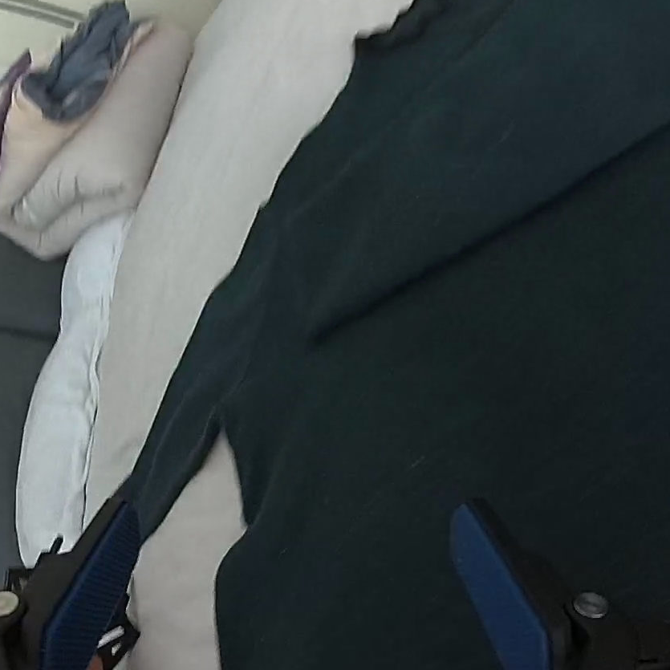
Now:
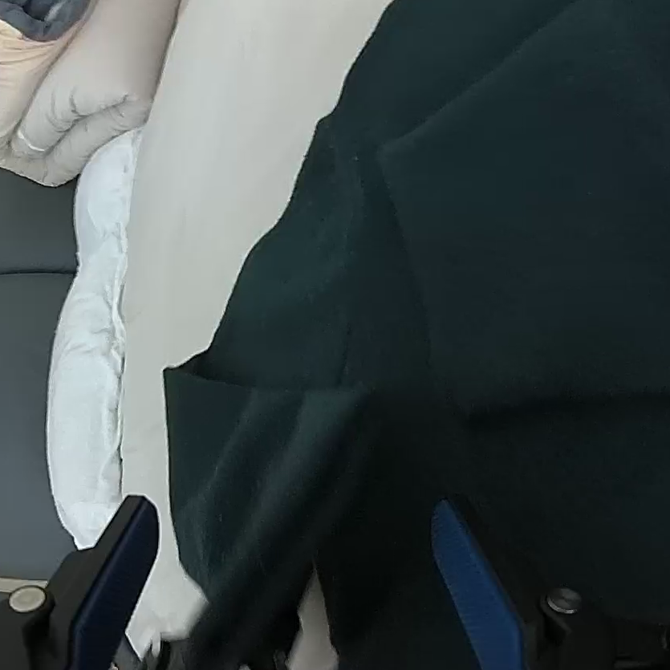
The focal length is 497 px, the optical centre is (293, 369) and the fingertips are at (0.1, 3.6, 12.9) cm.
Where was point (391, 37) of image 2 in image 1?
[302, 154]
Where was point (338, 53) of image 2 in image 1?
[277, 163]
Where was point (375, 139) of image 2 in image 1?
[286, 214]
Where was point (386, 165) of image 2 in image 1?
[289, 227]
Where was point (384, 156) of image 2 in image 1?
[289, 221]
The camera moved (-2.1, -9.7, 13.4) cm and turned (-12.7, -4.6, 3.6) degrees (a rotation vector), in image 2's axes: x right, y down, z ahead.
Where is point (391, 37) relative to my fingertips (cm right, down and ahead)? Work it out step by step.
In image 1: (302, 154)
Lens distortion: too large to triangulate
Depth by eye ≈ 17.8 cm
Right of the camera ≈ 4.3 cm
Down from the camera ≈ -14.5 cm
From the fingertips = (right, down, depth) - fingertips = (4.3, -14.5, 17.8) - (0.1, 3.6, 12.9) = (4.2, -18.1, 4.9) cm
If I closed now, would that point be between the fingertips? no
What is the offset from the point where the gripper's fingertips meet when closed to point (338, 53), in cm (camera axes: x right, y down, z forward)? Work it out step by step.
In image 1: (277, 163)
Lens distortion: too large to triangulate
Depth by eye ≈ 23.3 cm
Right of the camera ≈ 2.5 cm
Down from the camera ≈ -17.5 cm
From the fingertips = (right, down, depth) - fingertips = (2.5, -17.5, 23.3) - (0.1, 3.6, 12.9) = (2.4, -21.1, 10.4) cm
If I closed now, would that point be between the fingertips? no
